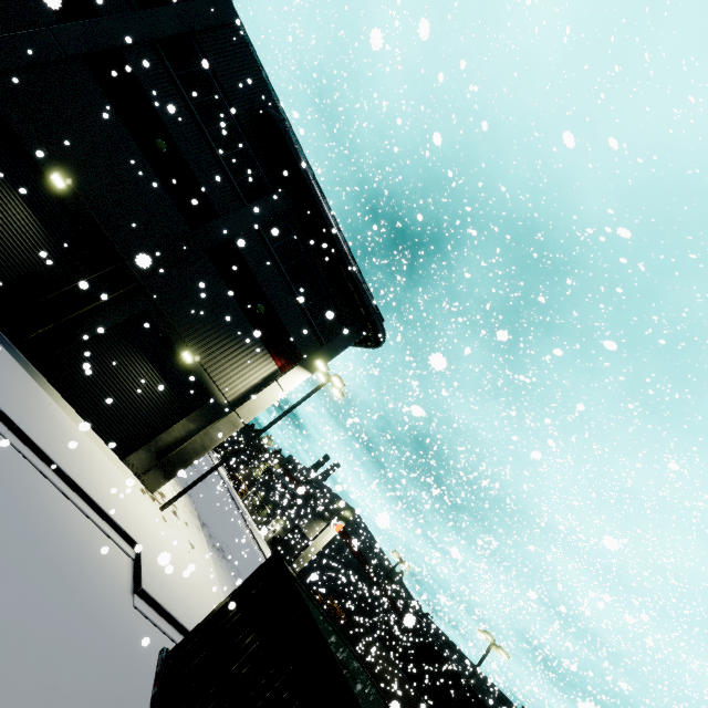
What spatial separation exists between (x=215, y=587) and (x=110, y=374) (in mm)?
9733

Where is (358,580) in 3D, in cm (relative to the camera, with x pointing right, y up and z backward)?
(66, -2984, -4669)

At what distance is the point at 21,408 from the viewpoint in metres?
10.2

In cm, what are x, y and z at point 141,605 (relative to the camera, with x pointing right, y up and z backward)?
(-549, -649, -913)

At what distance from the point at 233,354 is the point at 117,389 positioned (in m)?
5.04

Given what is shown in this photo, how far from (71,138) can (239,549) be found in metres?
27.8

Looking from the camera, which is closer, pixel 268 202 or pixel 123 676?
pixel 123 676

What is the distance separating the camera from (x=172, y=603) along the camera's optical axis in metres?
10.3

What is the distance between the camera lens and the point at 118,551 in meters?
10.2

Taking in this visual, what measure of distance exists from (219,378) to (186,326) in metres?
2.87

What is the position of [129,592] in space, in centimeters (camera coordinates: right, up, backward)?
(-586, -623, -926)

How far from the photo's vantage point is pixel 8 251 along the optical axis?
13.2m

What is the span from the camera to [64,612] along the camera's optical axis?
6707 mm

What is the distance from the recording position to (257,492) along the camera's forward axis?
5966 cm

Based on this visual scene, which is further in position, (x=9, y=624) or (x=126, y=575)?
(x=126, y=575)

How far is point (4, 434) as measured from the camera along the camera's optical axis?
891cm

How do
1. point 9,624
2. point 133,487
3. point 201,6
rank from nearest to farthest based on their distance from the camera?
point 9,624 → point 133,487 → point 201,6

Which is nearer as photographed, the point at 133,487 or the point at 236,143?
the point at 133,487

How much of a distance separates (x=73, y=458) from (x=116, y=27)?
643 inches

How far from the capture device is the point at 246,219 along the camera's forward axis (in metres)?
17.0

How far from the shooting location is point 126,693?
672 cm

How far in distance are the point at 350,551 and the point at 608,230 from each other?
156 ft

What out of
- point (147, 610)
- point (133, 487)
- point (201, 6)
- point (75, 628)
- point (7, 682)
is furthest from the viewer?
point (201, 6)
